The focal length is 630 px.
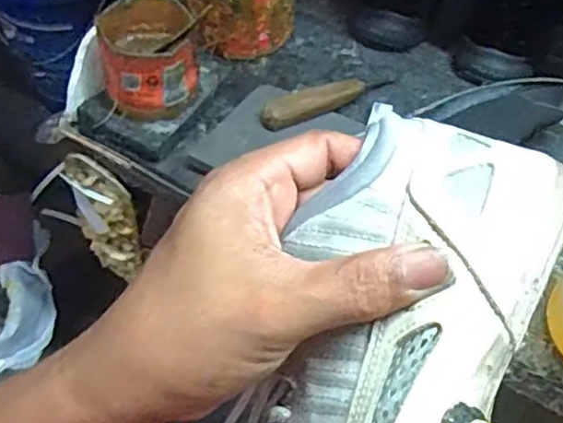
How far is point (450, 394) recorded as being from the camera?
0.209 meters

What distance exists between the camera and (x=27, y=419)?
0.233m

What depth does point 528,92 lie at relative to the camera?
0.490m

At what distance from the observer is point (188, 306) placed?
0.696 feet

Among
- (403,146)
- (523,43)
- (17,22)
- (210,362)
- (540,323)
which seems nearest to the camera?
(210,362)

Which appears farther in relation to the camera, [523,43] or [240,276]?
[523,43]

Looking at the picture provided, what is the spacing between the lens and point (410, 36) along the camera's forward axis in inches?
24.95

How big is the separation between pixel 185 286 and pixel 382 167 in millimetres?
88

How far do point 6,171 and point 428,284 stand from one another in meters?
1.258

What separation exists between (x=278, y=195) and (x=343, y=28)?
0.464 metres

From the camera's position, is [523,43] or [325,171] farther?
[523,43]

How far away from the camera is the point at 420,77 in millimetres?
626

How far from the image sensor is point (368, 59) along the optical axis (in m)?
0.640

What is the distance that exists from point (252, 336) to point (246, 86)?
1.479 feet

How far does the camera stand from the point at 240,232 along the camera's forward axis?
225mm

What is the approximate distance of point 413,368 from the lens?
0.212 metres

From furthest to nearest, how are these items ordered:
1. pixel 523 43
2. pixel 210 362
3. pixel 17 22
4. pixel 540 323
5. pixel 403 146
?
pixel 17 22
pixel 523 43
pixel 540 323
pixel 403 146
pixel 210 362

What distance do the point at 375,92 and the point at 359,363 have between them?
0.423 m

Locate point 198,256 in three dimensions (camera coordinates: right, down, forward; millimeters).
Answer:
(-28, 15, 219)

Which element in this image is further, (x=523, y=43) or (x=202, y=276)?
(x=523, y=43)

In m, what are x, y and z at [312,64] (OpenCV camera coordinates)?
(0.033, -0.149, 0.642)

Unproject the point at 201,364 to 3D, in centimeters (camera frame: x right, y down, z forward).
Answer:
(-2.6, 5.0, 21.2)

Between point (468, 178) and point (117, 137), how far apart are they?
39.9cm
